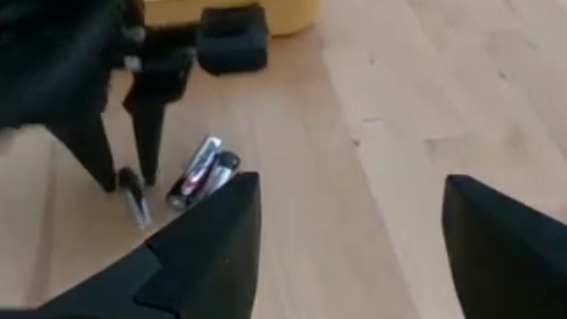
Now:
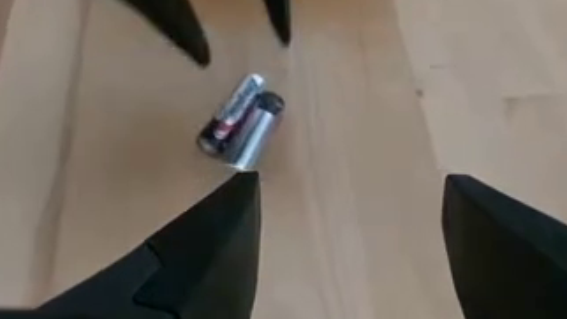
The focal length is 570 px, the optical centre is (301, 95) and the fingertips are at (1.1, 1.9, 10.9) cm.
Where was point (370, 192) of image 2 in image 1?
[320, 230]
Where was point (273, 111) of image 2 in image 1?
[231, 168]
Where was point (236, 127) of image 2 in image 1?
[200, 184]
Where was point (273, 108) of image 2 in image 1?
[231, 165]
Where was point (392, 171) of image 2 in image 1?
[337, 211]
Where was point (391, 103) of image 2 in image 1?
[331, 153]
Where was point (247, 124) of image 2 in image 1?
[209, 180]
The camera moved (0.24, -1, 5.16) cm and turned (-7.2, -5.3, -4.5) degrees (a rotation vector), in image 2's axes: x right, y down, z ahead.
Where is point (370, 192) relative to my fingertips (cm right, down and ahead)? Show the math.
In image 1: (320, 230)
Lens distortion: small
Corrected for the turn = (320, 230) rotated by (7.2, 5.3, 4.5) degrees = (364, 160)
Shift in y = 160 − 192 = -32 px
Pixels from centre = 160 − 95 = 65 px
Depth = (focal length × move down − pixels from centre × move ahead) / shift = (570 × (-1) − 65 × 5.16) / (-32) = (-570 − 335.4) / (-32) = -905.4 / (-32) = 28.3 cm
Right of the camera = (x − centre x) × depth / focal length = (370 − 301) × 28.3 / 570 = 3.4 cm
Down from the camera = (y − centre y) × depth / focal length = (192 − 95) × 28.3 / 570 = 4.8 cm
From the fingertips = (right, down, depth) − fingertips = (3.4, 4.8, 28.3) − (1.1, 1.9, 10.9) = (2.3, 2.9, 17.4) cm
Between the fingers? no
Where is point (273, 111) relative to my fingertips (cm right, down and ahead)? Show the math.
In image 1: (231, 168)
Lens distortion: small
Corrected for the turn = (231, 168) rotated by (7.2, 5.3, 4.5) degrees = (282, 92)
Shift in y = 92 − 111 = -19 px
Pixels from centre = 92 − 95 = -3 px
Depth = (focal length × move down − pixels from centre × move ahead) / shift = (570 × (-1) − (-3) × 5.16) / (-19) = (-570 − (-15.48)) / (-19) = -554.52 / (-19) = 29.2 cm
Right of the camera = (x − centre x) × depth / focal length = (273 − 301) × 29.2 / 570 = -1.4 cm
Down from the camera = (y − centre y) × depth / focal length = (111 − 95) × 29.2 / 570 = 0.8 cm
From the fingertips = (right, down, depth) − fingertips = (-1.4, 0.8, 29.2) − (1.1, 1.9, 10.9) = (-2.5, -1.1, 18.3) cm
Between the fingers? no
